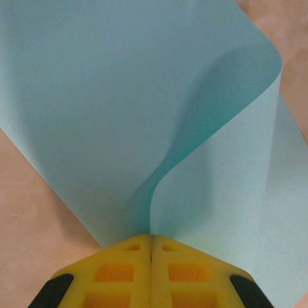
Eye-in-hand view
Along the viewing direction, how far away is the sheet located at (108, 90)? I need it in centimeters. Roughly is fine. 9 cm
Please compute the straight-line distance between point (47, 206) and the sheet located at (108, 90). I need it in centimeters. Roughly is fine. 4 cm
I need the actual distance from point (5, 205) to point (94, 121), not the on-screen one. I need it in centimeters. Roughly is fine. 4 cm
Quick one: point (301, 66) or point (5, 205), which is farther out from the camera? point (301, 66)
How far into the scene is point (180, 115), counting from the camera? I need it in centimeters. Roughly is fine. 10 cm
What's the camera's distance to point (94, 121)? I need it in centimeters. Roughly is fine. 9 cm
Give me the range from the camera to point (93, 123). I need it in centimeters. Roughly is fine. 9 cm
Report the depth value at point (47, 206). I need it in centimeters. Roughly is fine. 8 cm
